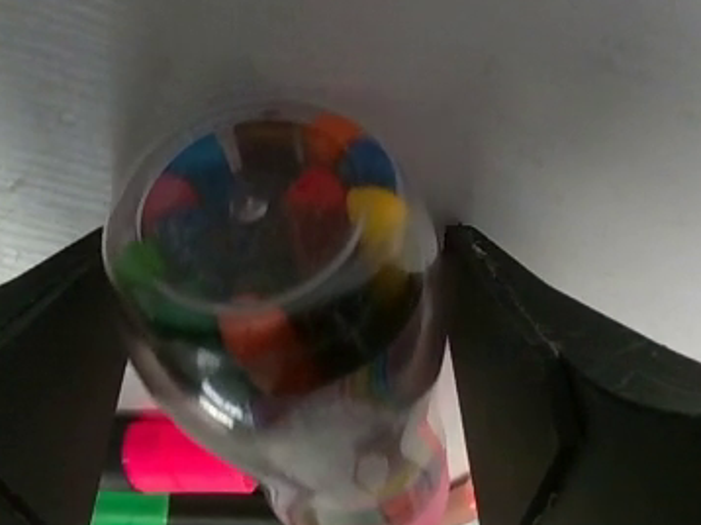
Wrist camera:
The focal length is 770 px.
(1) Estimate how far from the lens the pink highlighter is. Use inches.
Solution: 8 in
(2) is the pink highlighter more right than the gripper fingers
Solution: no
